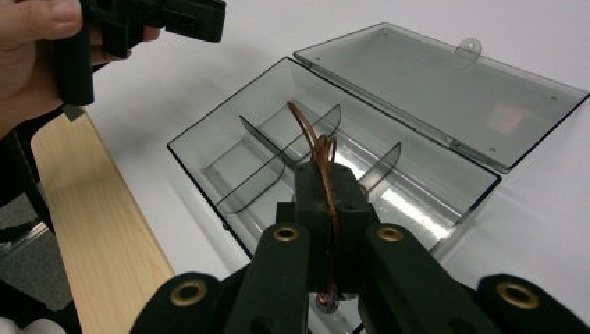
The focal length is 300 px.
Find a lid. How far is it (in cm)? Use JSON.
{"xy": [482, 106], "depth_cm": 23.1}
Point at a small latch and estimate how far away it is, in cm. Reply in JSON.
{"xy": [468, 52], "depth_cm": 26.6}
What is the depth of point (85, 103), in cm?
25.2
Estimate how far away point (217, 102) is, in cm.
31.5
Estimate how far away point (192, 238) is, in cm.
23.1
